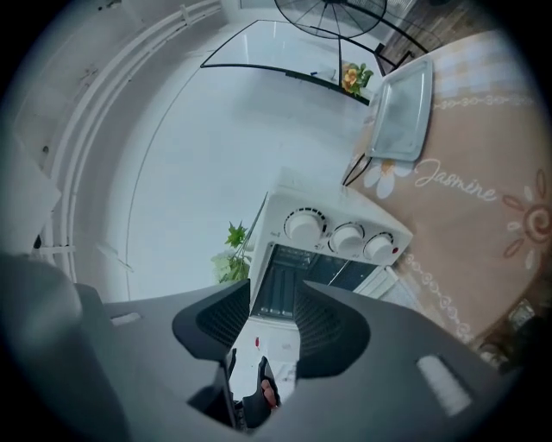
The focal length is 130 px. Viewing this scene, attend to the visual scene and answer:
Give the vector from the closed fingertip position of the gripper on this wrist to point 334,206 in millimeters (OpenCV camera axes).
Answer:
(79, -67, 40)

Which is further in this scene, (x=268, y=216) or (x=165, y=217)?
(x=165, y=217)

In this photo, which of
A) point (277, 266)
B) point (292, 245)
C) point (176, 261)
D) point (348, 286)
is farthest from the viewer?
point (176, 261)

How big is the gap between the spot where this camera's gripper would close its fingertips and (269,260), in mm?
103

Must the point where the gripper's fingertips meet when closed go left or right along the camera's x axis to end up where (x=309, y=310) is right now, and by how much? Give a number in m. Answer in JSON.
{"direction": "right", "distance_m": 0.031}

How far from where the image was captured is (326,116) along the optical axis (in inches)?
31.76

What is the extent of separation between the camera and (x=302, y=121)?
2.624 ft

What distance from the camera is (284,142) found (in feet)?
2.61

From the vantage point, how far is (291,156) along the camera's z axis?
797mm

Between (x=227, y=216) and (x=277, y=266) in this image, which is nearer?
(x=277, y=266)

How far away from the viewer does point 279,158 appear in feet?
2.61

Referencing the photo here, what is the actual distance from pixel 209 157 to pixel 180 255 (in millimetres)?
691

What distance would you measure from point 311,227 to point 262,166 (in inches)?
29.13

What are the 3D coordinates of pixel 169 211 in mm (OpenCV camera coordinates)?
(-726, -43, 766)

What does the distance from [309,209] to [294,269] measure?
0.46 metres

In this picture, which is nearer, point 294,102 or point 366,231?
point 366,231

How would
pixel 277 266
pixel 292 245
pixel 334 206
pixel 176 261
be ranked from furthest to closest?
pixel 176 261
pixel 277 266
pixel 292 245
pixel 334 206

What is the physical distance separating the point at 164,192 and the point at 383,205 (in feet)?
3.87

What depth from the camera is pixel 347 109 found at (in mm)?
814

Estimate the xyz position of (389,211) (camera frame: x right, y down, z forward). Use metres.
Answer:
(0.267, -0.016, 0.243)

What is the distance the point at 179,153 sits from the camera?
0.77m

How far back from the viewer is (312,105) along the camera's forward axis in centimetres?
80.3

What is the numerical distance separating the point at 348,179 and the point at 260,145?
604 mm

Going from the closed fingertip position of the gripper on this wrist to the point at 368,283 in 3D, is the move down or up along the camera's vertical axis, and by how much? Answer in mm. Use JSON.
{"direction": "down", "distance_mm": 81}

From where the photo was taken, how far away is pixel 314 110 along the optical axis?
31.64 inches

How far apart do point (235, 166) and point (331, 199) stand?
29.96 inches

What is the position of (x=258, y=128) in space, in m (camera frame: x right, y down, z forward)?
(-0.107, -0.618, 0.790)
